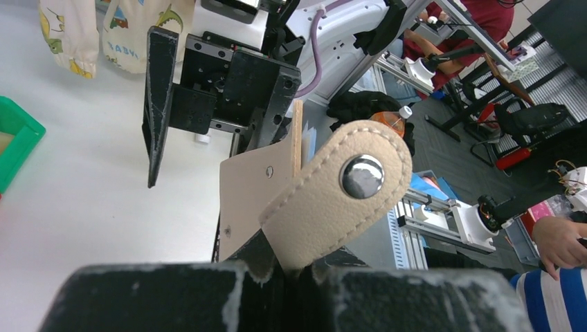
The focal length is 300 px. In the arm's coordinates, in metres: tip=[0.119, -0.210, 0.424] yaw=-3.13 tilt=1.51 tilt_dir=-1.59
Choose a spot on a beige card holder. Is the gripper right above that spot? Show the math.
Beige card holder: at (311, 218)
Where the gripper would land: (163, 321)
Gap right in the picture ~ -0.027 m (measured parallel to the ground, though from here the point appears right of the landing spot)
Gap up in the picture ~ -0.040 m (measured parallel to the ground, though from here the point appears above the landing spot)
Picture right, in the arm's axes = (cos(yaw), sin(yaw)) = (cos(-3.13), sin(-3.13)) = (-1.000, -0.012)
Picture up, in the arm's axes = (-sin(yaw), cos(yaw)) = (0.012, -1.000)
Move = gap right * picture right + gap up * picture up = -0.027 * (-1.000, -0.012) + (-0.040) * (0.012, -1.000) = (0.027, 0.040) m
Target = tip + move = (0.119, -0.210) + (0.027, 0.040) = (0.146, -0.170) m
Length of the move = sqrt(0.027**2 + 0.040**2) = 0.048 m
Lined up (within 0.02 m)? 0.048 >= 0.02, so no
